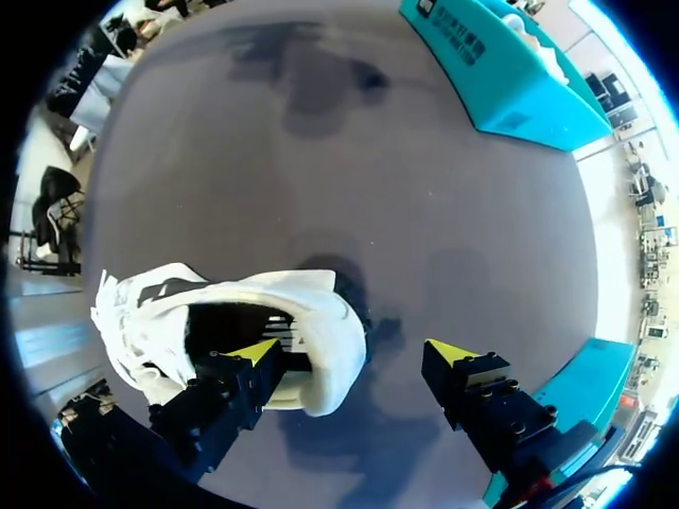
What's the z-distance of point x=543, y=313 from the camera?
Roughly 0.229 m.
What's the z-distance of point x=212, y=249 from the camera?
Roughly 0.183 m.
What's the z-distance of the sneaker at x=319, y=319 from the camera?
Roughly 0.099 m.
What's the z-distance of point x=452, y=91 from the camera?
Roughly 0.223 m.
What's the z-distance of point x=239, y=226 from the camera?
Roughly 0.187 m.
What's the z-distance of point x=173, y=253 from the camera?
Roughly 0.177 m.
